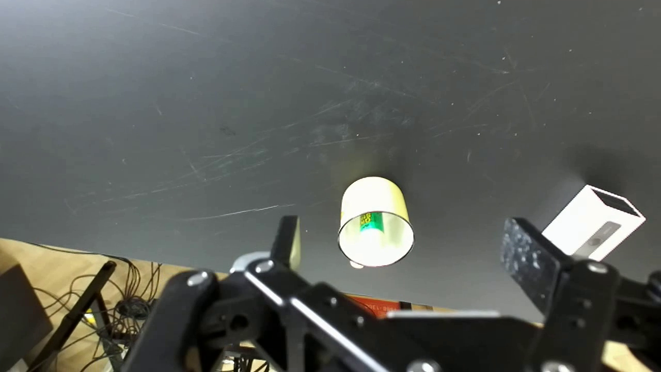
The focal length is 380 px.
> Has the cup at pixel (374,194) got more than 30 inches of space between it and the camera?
nope
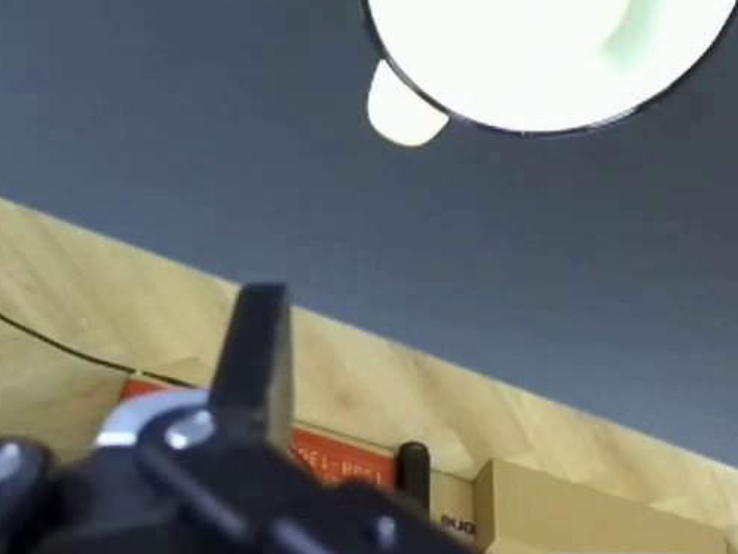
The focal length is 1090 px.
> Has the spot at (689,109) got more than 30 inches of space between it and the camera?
nope
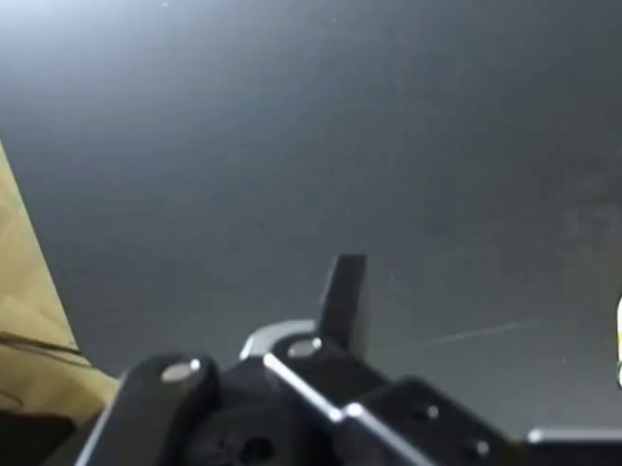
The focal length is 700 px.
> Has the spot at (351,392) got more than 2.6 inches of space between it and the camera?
yep
